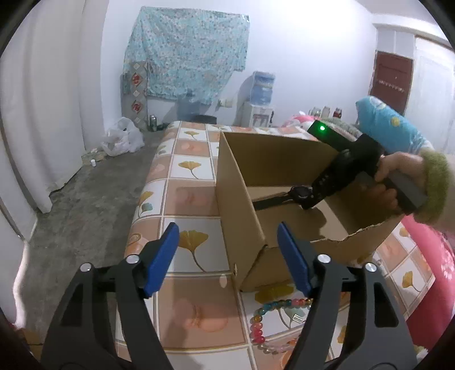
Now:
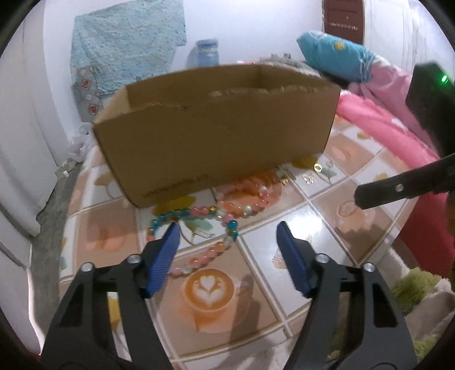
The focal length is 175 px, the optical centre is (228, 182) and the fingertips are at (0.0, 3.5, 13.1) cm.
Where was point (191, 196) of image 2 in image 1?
[289, 286]
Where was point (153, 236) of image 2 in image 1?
[258, 321]
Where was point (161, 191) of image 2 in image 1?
[271, 283]
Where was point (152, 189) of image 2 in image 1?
[266, 282]
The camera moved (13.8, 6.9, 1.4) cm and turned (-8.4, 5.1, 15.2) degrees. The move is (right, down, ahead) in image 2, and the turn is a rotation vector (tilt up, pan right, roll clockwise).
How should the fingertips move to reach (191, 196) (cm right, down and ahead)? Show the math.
Same point in image 1: (289, 286)
Lens distortion: too large to triangulate
Estimated depth ≈ 20.7 cm
Right of the camera = (x − centre x) × depth ÷ focal length = (191 − 228) × 20.7 ÷ 175 = -4.4 cm
Down from the camera = (y − centre y) × depth ÷ focal length = (196 − 182) × 20.7 ÷ 175 = 1.7 cm
From the fingertips = (right, down, depth) − fingertips = (-4.4, 1.7, 20.7) − (0.0, 3.5, 13.1) = (-4.4, -1.8, 7.6) cm
Is that point where the fingertips would close? no
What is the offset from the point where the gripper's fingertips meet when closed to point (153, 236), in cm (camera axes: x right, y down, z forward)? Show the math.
Same point in image 1: (258, 321)
Lens distortion: too large to triangulate
Estimated depth ≈ 16.6 cm
Right of the camera ≈ -7.9 cm
Down from the camera ≈ 5.7 cm
From the fingertips = (right, down, depth) − fingertips = (-7.9, 5.7, 16.6) − (0.0, 3.5, 13.1) = (-7.9, 2.2, 3.5) cm
Is that point where the fingertips would close? no
